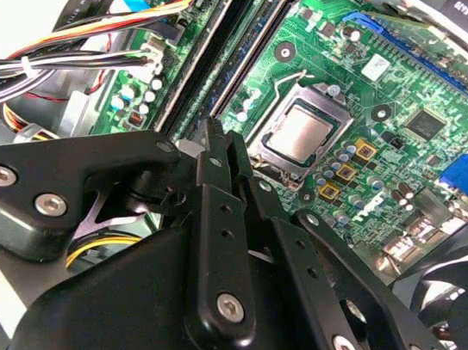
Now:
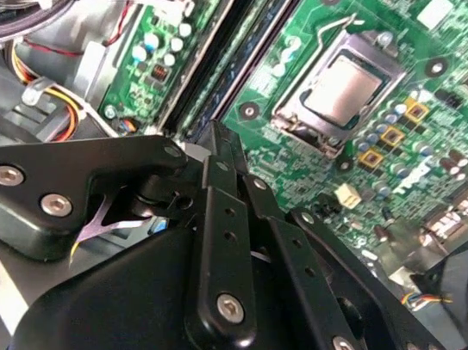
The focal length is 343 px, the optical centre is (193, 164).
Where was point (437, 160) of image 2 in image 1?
[389, 192]
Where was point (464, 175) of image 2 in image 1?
[412, 206]
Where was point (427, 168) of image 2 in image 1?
[381, 199]
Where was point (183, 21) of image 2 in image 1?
[154, 78]
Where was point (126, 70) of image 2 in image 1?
[106, 116]
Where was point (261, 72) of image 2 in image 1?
[226, 118]
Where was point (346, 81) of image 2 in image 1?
[302, 125]
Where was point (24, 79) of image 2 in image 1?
[15, 127]
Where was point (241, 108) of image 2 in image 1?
hidden
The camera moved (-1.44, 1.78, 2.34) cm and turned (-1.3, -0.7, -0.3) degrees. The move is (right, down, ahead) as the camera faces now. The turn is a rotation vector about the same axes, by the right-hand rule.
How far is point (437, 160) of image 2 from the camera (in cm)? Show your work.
Match in image 1: (389, 192)
Lens distortion: small
With the camera's turn undone = (389, 192) rotated by (1.3, 0.7, 0.3) degrees = (394, 185)
Parallax in x = 394 - 437 = -43 px
Pixels from centre = 394 - 193 = 201 px
Depth = (focal length * move right - pixels from centre * move ahead) / parallax = (343 * (-1.44) - 201 * 2.34) / (-43) = (-493.92 - 470.34) / (-43) = -964.26 / (-43) = 22.4 cm
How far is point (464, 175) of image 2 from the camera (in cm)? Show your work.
Match in image 1: (412, 206)
Lens distortion: small
With the camera's turn undone = (412, 206) rotated by (1.3, 0.7, 0.3) degrees = (417, 200)
Parallax in x = 417 - 464 = -47 px
Pixels from centre = 417 - 193 = 224 px
Depth = (focal length * move right - pixels from centre * move ahead) / parallax = (343 * (-1.44) - 224 * 2.34) / (-47) = (-493.92 - 524.16) / (-47) = -1018.08 / (-47) = 21.7 cm
